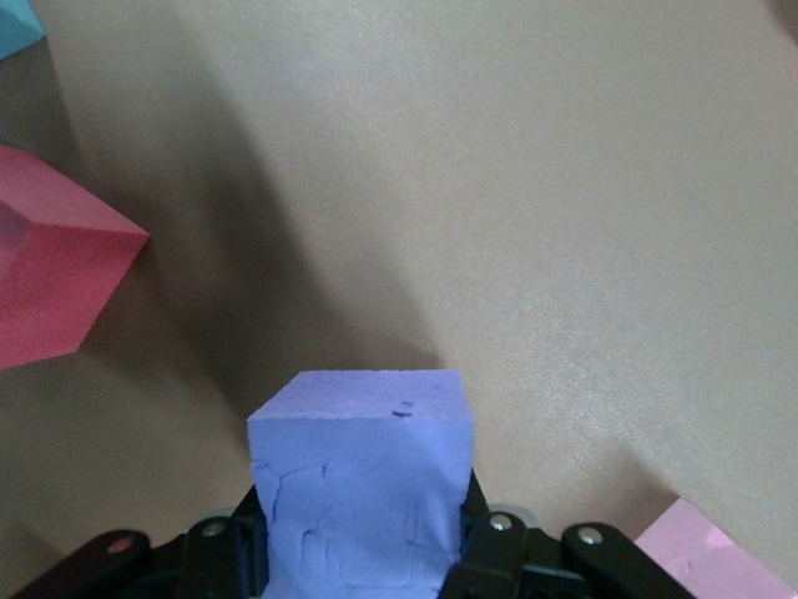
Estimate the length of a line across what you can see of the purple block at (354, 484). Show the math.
True span ~ 5.3 cm
Opposite edges: (256, 484), (466, 484)
Span in the image = 466 - 256 = 210 px
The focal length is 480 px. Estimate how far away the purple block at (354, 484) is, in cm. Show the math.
Distance from the camera = focal length * true span / span in the image = 480 * 5.3 / 210 = 12.1 cm
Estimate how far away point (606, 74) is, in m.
0.185
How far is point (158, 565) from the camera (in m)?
0.107
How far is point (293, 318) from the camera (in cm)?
19.4
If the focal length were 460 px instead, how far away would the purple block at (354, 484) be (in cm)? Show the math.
Distance from the camera = focal length * true span / span in the image = 460 * 5.3 / 210 = 11.6 cm
